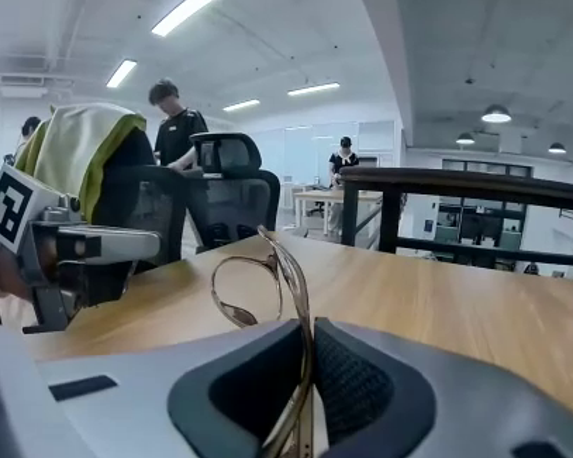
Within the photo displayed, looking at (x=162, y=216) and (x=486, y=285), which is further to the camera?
(x=162, y=216)

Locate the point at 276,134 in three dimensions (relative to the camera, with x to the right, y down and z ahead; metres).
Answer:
(-0.299, -2.521, 5.401)

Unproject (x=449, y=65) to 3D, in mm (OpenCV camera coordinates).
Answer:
(3007, -3082, 2654)

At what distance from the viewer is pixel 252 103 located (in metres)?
5.35

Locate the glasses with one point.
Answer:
(238,291)

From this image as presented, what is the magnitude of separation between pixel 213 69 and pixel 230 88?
0.93 m

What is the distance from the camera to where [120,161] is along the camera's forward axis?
0.46 meters

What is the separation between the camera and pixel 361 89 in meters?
4.26

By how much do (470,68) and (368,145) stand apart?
9.146 ft

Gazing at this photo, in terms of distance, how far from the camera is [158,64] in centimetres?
378.2

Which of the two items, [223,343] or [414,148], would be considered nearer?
[223,343]

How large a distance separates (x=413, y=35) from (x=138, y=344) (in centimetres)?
439.4

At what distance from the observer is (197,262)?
1.903ft

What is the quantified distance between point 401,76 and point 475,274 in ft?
8.12

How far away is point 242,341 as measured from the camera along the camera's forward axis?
3.31 inches

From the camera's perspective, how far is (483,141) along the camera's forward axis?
4047 mm

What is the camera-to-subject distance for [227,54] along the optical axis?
12.172 ft

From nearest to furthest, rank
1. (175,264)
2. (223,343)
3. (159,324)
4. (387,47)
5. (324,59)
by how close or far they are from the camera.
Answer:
(223,343)
(159,324)
(175,264)
(387,47)
(324,59)
